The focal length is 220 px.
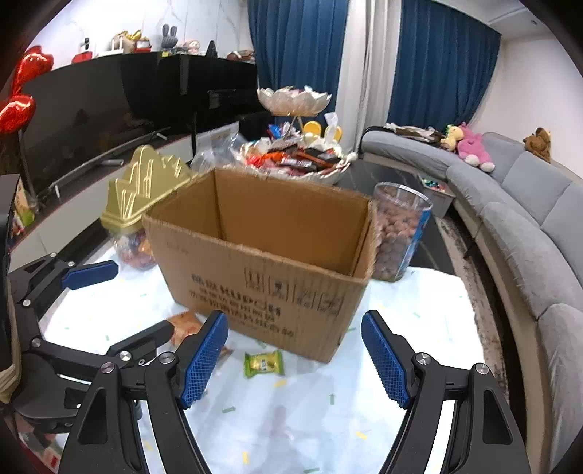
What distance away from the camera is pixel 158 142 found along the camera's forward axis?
1305 mm

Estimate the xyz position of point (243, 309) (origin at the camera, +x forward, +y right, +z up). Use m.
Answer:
(0.223, -0.054, -0.060)

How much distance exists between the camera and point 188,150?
1.475m

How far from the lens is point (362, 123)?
6.901 feet

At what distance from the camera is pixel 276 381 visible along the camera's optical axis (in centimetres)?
22.6

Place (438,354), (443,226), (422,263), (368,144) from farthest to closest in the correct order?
(368,144), (443,226), (422,263), (438,354)

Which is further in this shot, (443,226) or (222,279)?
(443,226)

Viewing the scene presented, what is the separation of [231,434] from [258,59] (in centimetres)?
309.8

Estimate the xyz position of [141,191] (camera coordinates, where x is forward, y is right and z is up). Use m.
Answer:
(0.305, -0.260, 0.099)

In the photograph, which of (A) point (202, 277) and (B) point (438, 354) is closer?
(A) point (202, 277)

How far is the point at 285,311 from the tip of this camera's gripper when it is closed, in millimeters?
71

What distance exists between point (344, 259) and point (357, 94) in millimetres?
2409

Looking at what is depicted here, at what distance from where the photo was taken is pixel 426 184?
4.783 feet

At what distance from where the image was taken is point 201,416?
180 millimetres

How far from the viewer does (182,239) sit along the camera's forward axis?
18.8cm

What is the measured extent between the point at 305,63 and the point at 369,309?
8.632ft

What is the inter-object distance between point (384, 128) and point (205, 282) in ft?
7.239

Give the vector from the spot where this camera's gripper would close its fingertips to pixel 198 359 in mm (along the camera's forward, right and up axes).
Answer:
(-55, -39, -6)

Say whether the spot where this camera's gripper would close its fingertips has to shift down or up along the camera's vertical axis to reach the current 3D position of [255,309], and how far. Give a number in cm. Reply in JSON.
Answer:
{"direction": "down", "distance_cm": 2.0}

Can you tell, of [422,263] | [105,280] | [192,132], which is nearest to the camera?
[105,280]

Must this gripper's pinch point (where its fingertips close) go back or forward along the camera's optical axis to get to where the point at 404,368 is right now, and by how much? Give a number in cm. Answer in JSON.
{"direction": "back", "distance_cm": 6.0}

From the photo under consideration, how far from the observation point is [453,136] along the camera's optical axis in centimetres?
170.3

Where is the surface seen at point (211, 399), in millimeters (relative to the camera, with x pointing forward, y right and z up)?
(199, -93, -166)

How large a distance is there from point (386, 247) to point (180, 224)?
301 mm

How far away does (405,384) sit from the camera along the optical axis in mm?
64

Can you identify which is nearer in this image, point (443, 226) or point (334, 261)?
point (334, 261)

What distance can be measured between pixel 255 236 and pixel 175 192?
148mm
